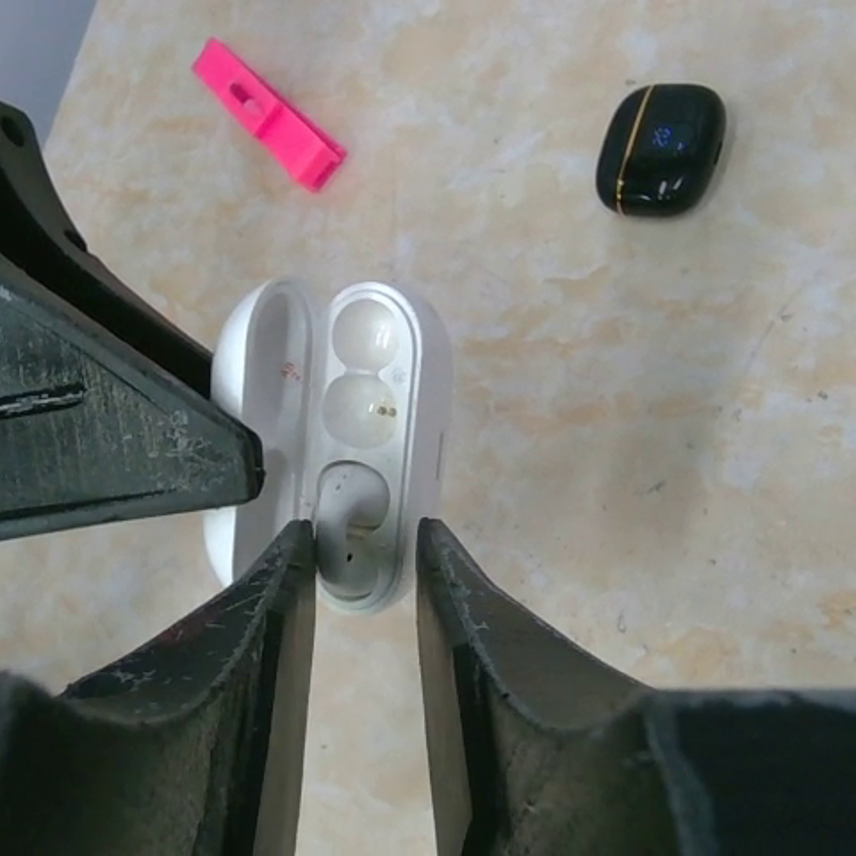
Planning a pinch grasp on the black pod: how wide is it? (Unit: millimeters) 43 millimeters
What's the camera's distance to the black pod? (Unit: millimeters) 294 millimeters
depth of the white charging case
(Unit: millimeters) 150 millimeters
